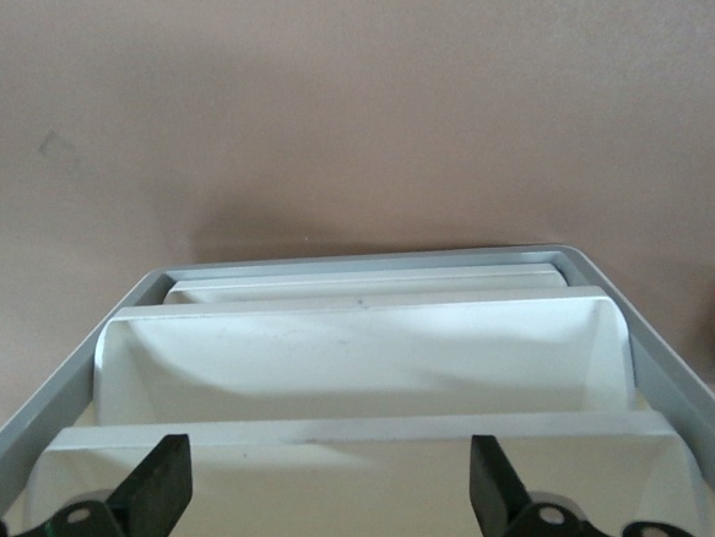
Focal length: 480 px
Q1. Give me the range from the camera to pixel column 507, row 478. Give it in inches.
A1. roughly 5 in

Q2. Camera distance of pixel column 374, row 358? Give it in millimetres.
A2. roughly 246 mm

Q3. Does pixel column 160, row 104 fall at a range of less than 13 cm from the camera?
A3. no

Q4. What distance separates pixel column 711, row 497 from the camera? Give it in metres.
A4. roughly 0.16 m

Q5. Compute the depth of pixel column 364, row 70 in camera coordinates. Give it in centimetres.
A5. roughly 27 cm

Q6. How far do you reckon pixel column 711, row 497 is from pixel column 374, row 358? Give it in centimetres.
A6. roughly 15 cm

